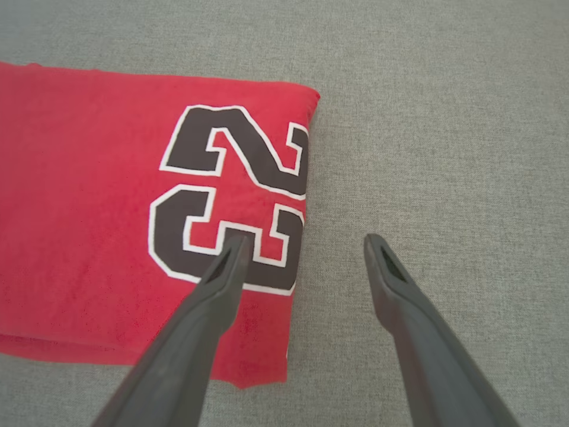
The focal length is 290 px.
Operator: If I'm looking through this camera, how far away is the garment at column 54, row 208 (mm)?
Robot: 150mm from the camera.
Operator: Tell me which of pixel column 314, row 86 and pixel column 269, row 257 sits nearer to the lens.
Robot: Pixel column 269, row 257 is in front.
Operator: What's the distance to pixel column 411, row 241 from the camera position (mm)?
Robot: About 155mm from the camera.
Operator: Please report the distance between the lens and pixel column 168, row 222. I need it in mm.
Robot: Looks like 140mm.
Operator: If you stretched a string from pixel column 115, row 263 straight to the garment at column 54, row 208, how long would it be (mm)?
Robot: Best guess: 43mm.
